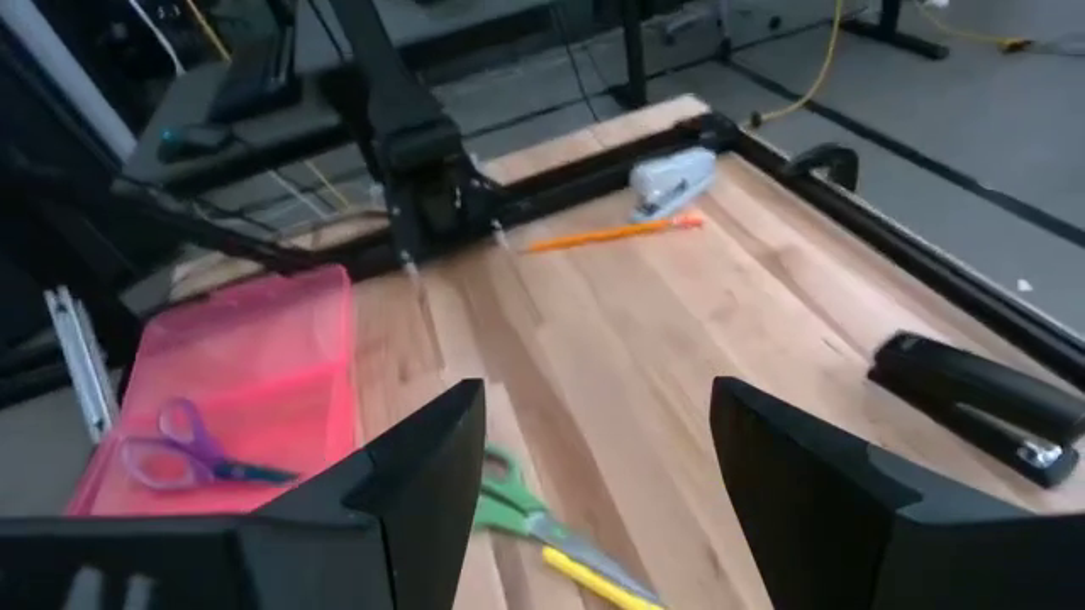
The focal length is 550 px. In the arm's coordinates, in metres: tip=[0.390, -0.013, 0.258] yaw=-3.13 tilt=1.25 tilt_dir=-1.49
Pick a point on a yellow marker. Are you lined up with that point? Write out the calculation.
Yellow marker: pixel (563, 565)
Going straight down, the gripper lands: below the image
Error right in the image ~ -0.057 m
Error up in the image ~ 0.092 m
Image right, in the arm's axes = (cos(yaw), sin(yaw)) = (cos(-3.13), sin(-3.13)) = (-1.000, -0.012)
Image up, in the arm's axes = (-sin(yaw), cos(yaw)) = (0.012, -1.000)
Move = error right * image right + error up * image up = -0.057 * (-1.000, -0.012) + 0.092 * (0.012, -1.000) = (0.058, -0.091) m
New position = tip + move = (0.390, -0.013) + (0.058, -0.091) = (0.448, -0.104) m
Distance to move = sqrt(0.058**2 + (-0.091)**2) = 0.108 m
Lined up (within 0.02 m)? 0.108 >= 0.02, so no
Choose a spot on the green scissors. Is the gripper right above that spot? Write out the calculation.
Green scissors: pixel (511, 510)
Going straight down, the gripper lands: below the image
Error right in the image ~ -0.092 m
Error up in the image ~ 0.131 m
Image right, in the arm's axes = (cos(yaw), sin(yaw)) = (cos(-3.13), sin(-3.13)) = (-1.000, -0.012)
Image up, in the arm's axes = (-sin(yaw), cos(yaw)) = (0.012, -1.000)
Move = error right * image right + error up * image up = -0.092 * (-1.000, -0.012) + 0.131 * (0.012, -1.000) = (0.094, -0.130) m
New position = tip + move = (0.390, -0.013) + (0.094, -0.130) = (0.484, -0.143) m
Distance to move = sqrt(0.094**2 + (-0.130)**2) = 0.160 m
Lined up (within 0.02 m)? 0.160 >= 0.02, so no
